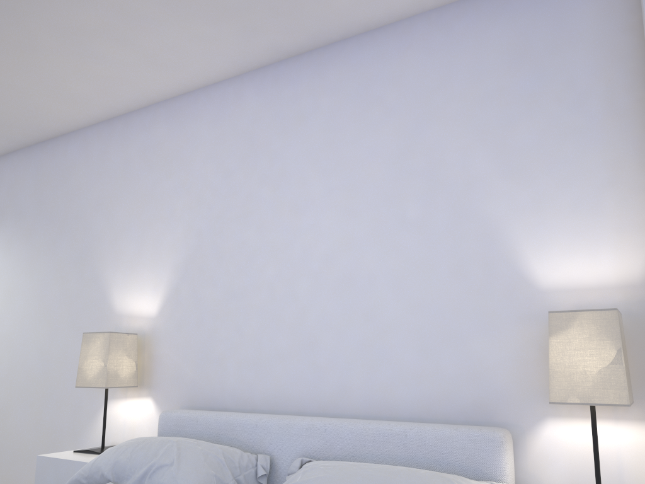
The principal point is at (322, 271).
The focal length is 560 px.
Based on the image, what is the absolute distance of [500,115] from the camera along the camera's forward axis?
2128 mm

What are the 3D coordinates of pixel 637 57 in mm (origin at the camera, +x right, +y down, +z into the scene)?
(1077, -733, 1909)

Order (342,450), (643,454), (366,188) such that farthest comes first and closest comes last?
1. (366,188)
2. (342,450)
3. (643,454)

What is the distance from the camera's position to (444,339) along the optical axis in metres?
2.11

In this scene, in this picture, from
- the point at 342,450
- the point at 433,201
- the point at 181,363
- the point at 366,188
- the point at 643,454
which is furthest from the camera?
the point at 181,363

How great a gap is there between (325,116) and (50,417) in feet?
7.73

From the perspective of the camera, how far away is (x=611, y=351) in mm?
1581

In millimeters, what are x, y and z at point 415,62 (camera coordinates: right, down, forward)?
(392, -886, 2355)

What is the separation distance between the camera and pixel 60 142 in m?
3.63

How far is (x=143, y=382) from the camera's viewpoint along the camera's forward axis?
9.57 feet

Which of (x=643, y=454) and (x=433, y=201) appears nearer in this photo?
(x=643, y=454)

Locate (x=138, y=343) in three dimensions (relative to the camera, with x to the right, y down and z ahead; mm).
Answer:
(-985, 380, 2981)

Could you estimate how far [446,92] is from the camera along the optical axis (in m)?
2.26

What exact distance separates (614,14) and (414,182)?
90 cm

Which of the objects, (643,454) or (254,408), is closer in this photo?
(643,454)

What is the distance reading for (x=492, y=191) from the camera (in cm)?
210

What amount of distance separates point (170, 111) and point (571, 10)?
207 cm

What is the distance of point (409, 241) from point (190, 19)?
1.35m

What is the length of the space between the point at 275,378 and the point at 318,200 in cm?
82

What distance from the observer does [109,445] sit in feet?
9.78

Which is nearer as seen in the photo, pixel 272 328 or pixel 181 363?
pixel 272 328

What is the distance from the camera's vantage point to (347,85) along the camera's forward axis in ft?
8.26

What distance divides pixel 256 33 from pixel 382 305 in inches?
53.3
